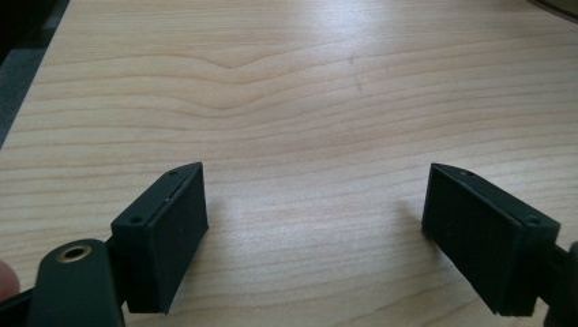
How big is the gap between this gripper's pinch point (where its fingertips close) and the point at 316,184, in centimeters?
0.2

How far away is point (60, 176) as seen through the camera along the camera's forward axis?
0.116 m

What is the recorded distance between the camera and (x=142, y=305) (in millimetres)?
65

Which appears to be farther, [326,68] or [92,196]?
[326,68]

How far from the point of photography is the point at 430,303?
95 millimetres

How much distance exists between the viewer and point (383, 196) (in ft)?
0.370

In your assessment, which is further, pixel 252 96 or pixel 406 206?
pixel 252 96

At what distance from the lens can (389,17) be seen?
161mm

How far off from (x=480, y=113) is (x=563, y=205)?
0.153 ft

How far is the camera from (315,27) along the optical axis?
15.7cm

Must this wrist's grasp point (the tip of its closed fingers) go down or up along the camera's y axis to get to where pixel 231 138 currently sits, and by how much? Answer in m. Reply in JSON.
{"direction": "up", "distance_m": 0.018}

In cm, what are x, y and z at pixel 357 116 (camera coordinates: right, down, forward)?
(3.0, -2.1, 13.0)

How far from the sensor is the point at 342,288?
9.7 cm

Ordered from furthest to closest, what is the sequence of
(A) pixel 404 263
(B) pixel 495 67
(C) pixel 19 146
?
(B) pixel 495 67 → (C) pixel 19 146 → (A) pixel 404 263

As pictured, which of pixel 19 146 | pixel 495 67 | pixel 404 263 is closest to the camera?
pixel 404 263

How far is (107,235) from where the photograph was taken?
0.104 m

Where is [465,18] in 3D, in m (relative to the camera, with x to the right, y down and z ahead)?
(0.097, -0.080, 0.161)

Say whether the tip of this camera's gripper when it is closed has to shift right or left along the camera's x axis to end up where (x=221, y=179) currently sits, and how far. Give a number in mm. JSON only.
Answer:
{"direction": "left", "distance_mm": 36}

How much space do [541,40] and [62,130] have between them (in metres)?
0.236

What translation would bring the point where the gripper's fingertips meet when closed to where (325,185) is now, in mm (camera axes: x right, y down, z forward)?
(4, 1, 1)

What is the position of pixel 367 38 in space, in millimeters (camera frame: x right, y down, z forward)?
(41, -65, 153)

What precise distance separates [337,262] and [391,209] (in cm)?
2.9

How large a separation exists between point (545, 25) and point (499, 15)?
23 millimetres

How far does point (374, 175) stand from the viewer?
11.7 centimetres

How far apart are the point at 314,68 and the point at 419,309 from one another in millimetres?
109

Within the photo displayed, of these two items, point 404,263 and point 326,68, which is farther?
point 326,68
